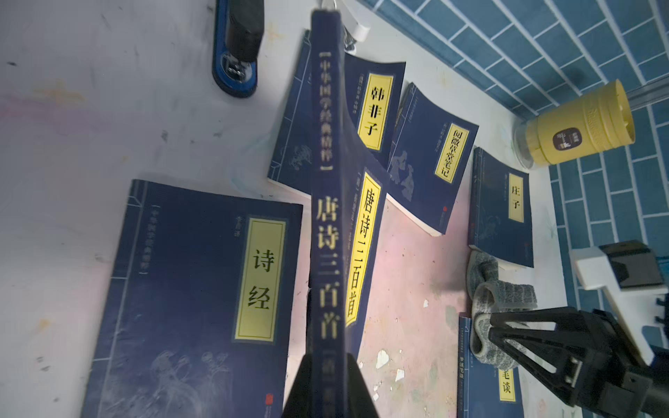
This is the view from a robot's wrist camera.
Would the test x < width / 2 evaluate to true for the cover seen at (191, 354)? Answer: yes
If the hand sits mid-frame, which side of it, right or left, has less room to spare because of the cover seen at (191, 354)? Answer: left
